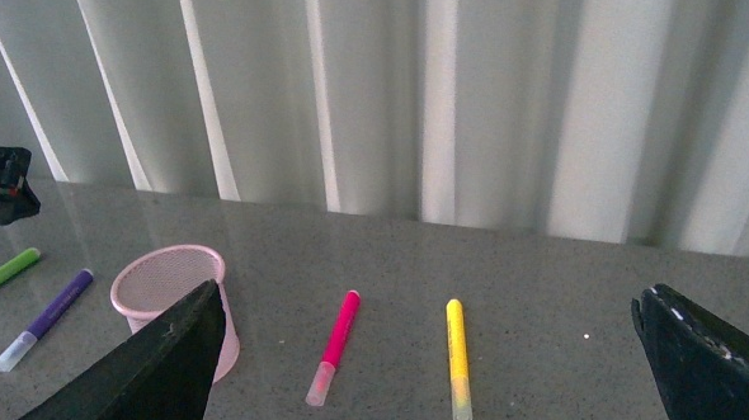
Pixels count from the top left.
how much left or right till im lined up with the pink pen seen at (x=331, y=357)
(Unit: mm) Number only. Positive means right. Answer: -53
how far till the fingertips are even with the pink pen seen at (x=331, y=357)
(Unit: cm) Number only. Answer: 24.5
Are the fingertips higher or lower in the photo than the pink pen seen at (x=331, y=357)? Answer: higher
